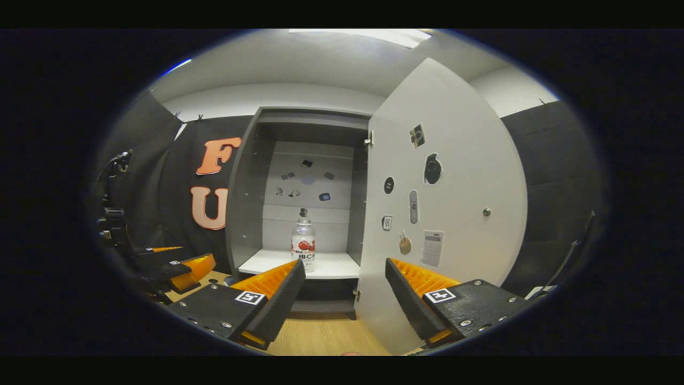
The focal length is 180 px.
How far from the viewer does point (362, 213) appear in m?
0.544

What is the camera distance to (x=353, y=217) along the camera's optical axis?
0.694 metres

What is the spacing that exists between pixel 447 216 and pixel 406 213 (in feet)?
0.307

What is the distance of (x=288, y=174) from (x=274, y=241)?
35.7 centimetres

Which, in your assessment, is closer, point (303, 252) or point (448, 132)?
point (448, 132)

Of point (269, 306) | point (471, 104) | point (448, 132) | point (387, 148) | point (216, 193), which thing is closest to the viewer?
point (269, 306)

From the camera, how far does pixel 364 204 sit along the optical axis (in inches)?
20.69

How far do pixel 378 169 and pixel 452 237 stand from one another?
0.286 metres

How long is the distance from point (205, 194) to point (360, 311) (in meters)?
1.063

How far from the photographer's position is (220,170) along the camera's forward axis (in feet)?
2.722

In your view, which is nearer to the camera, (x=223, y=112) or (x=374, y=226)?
(x=374, y=226)

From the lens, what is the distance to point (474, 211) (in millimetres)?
126

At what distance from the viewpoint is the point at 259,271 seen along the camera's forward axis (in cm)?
43.9

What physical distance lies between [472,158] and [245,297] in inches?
8.72

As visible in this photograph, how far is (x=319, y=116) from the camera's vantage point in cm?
52.9

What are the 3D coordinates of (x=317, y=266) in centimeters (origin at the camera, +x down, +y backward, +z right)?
(27.9, -55.0, -8.9)

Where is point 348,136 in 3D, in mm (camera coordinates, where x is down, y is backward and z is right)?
(-275, -640, 21)

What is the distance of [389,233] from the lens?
0.309 metres

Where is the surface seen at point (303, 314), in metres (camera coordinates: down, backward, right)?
(0.511, -0.489, -0.152)

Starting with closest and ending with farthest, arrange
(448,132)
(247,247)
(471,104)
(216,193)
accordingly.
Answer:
(471,104)
(448,132)
(247,247)
(216,193)

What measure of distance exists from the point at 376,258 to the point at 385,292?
94 millimetres

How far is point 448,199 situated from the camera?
16.7cm
